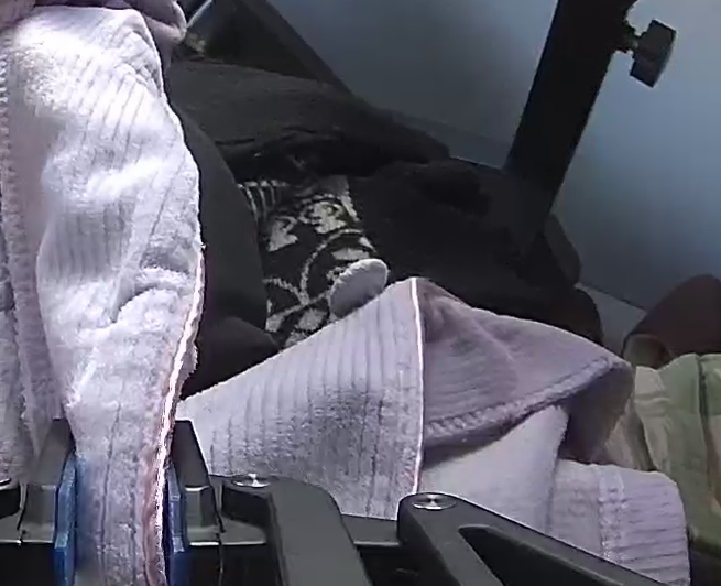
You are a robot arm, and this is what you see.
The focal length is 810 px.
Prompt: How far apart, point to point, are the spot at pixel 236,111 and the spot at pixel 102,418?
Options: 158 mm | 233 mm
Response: 233 mm

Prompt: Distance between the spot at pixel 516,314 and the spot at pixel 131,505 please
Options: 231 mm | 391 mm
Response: 231 mm

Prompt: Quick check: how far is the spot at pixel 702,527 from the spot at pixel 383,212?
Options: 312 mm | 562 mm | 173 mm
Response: 173 mm

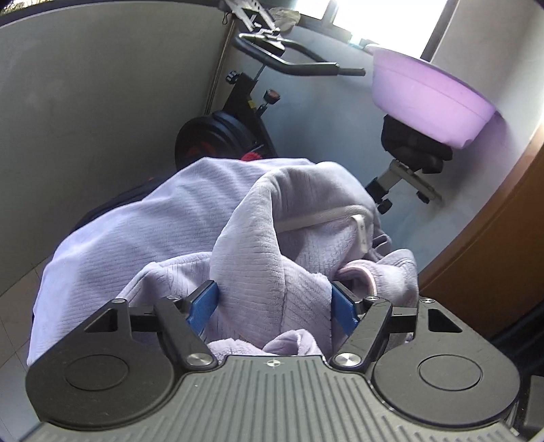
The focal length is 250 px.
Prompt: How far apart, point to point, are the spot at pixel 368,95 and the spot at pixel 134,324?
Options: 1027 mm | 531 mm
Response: 1027 mm

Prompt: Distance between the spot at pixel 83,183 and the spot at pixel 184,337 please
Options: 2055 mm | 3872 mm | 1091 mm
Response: 1091 mm

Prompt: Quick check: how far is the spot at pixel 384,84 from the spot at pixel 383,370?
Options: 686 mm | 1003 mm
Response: 686 mm

